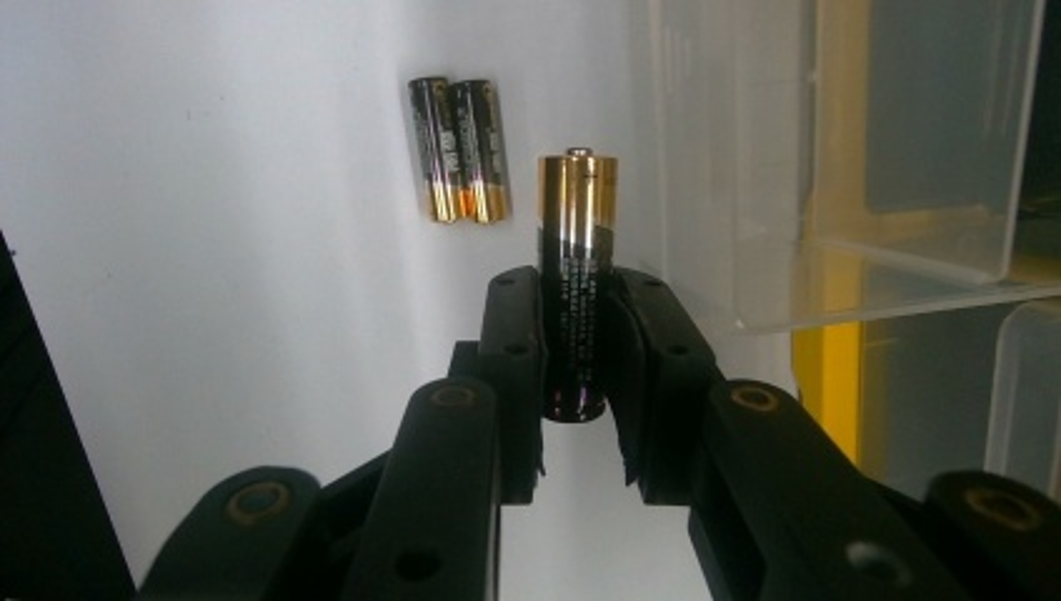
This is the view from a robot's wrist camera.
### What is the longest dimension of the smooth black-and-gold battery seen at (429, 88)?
4.8 cm

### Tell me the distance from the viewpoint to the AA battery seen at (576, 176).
8.5 cm

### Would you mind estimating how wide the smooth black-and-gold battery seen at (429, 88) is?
1.4 cm

